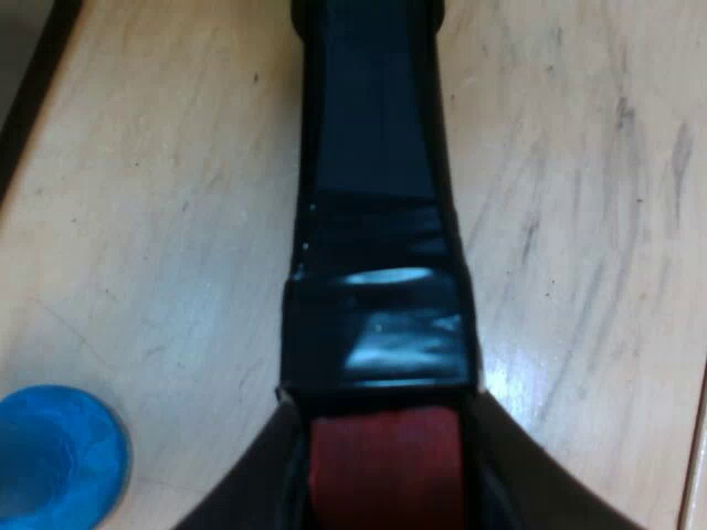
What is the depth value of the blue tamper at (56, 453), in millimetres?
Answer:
I'd estimate 194 millimetres.
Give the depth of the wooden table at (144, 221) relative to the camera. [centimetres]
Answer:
Roughly 23.8 centimetres from the viewpoint.
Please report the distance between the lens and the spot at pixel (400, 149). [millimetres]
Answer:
About 97 millimetres.
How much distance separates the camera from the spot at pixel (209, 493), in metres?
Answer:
Its depth is about 0.082 metres.
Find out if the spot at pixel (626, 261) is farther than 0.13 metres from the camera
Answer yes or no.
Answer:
yes
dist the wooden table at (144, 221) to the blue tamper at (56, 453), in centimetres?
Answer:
~8.4 centimetres
